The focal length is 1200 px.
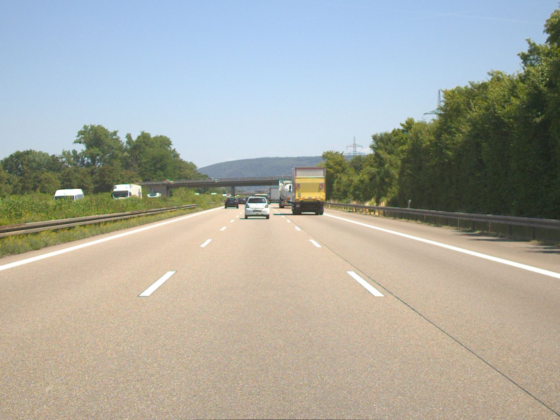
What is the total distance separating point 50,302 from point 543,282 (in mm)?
8855

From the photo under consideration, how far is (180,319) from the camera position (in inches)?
578

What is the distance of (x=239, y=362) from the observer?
11.0m

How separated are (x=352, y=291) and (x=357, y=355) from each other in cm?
775

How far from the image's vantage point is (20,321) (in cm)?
1437

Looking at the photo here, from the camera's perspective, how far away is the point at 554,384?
9.75 m

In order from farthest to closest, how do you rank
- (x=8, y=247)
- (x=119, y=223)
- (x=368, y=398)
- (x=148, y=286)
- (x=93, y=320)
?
1. (x=119, y=223)
2. (x=8, y=247)
3. (x=148, y=286)
4. (x=93, y=320)
5. (x=368, y=398)

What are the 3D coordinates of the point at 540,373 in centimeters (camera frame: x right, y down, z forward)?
(225, 141, 1038)

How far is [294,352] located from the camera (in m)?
11.6

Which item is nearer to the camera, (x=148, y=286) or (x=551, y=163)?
(x=148, y=286)

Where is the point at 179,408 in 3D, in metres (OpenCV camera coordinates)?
(-0.72, 1.41, 8.57)

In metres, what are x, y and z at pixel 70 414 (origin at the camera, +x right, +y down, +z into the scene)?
(-1.48, 1.43, 8.44)

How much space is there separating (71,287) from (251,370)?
370 inches

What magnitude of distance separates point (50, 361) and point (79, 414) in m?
2.62

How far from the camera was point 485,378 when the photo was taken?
1003cm

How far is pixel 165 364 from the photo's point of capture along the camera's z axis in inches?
428

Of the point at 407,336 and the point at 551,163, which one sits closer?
the point at 407,336

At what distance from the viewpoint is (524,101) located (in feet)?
179

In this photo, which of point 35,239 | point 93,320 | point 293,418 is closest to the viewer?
point 293,418

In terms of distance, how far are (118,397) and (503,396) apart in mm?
2956

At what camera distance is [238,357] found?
11.3 m

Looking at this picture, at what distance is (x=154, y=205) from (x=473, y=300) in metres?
54.7

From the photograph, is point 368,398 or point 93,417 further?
point 368,398
